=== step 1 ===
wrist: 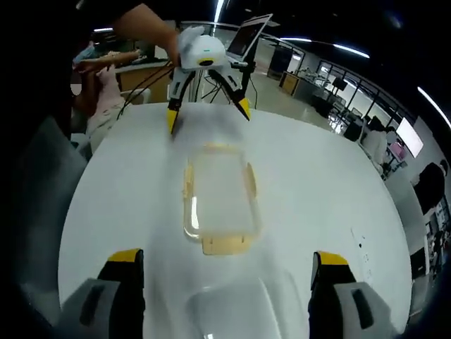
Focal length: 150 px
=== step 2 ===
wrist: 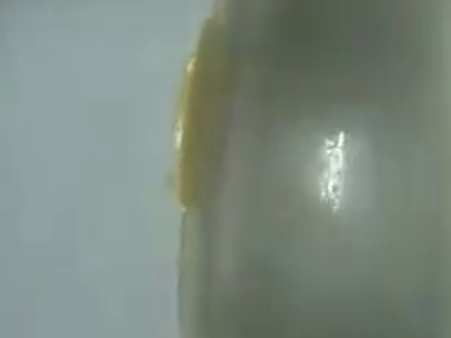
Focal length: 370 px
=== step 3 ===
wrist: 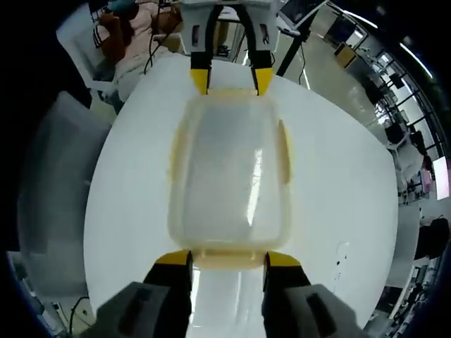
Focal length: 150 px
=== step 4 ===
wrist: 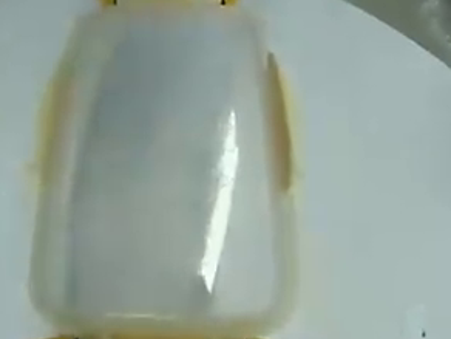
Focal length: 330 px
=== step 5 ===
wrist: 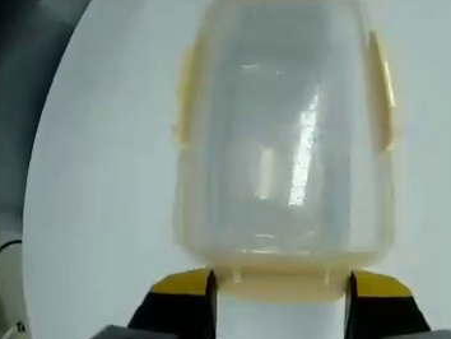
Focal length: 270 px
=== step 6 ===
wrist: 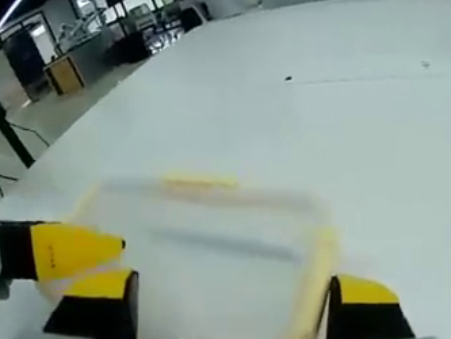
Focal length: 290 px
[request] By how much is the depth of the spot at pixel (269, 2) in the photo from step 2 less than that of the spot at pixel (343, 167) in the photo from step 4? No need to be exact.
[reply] 19 cm.
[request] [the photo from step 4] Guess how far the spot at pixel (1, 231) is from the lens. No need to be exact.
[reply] 20 cm.
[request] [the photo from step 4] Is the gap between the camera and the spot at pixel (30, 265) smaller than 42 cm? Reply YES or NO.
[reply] YES.
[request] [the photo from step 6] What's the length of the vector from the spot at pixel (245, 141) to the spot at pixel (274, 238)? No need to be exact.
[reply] 14 cm.
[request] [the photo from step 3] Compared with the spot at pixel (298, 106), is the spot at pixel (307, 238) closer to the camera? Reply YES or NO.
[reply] YES.
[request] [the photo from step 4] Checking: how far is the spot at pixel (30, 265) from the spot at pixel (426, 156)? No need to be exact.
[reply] 49 cm.
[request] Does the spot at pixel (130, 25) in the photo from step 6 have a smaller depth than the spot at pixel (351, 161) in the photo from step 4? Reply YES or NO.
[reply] NO.
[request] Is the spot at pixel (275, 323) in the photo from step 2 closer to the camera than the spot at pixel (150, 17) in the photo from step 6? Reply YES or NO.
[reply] YES.
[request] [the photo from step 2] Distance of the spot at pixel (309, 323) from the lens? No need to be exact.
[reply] 11 cm.
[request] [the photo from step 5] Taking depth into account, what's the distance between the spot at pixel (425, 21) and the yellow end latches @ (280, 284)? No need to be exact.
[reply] 35 cm.
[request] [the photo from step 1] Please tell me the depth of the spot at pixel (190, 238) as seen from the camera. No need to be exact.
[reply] 18 cm.
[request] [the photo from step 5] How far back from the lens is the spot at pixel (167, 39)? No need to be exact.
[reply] 27 cm.
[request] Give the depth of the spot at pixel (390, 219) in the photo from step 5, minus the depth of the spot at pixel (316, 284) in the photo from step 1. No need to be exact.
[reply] 15 cm.
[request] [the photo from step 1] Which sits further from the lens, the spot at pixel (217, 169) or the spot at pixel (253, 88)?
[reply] The spot at pixel (253, 88).
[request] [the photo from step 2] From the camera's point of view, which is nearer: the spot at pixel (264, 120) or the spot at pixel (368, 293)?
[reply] The spot at pixel (368, 293).
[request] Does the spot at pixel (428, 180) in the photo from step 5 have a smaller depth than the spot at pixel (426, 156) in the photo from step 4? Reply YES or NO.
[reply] YES.
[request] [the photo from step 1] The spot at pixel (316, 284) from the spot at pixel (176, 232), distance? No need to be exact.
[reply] 17 cm.
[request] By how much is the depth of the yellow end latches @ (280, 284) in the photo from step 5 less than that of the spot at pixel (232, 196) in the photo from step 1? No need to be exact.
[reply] 12 cm.
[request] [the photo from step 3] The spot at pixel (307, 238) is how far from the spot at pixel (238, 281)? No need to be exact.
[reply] 16 cm.
